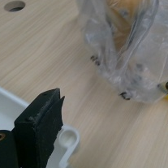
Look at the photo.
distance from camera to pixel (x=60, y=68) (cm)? 32.2 cm.
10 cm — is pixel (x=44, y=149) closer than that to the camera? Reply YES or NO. YES.
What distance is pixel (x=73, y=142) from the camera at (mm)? 162 mm.
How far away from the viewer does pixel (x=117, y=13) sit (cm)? 22.0 cm.
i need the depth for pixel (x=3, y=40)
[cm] 37.6 cm.
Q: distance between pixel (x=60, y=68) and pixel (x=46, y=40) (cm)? 8.4 cm.
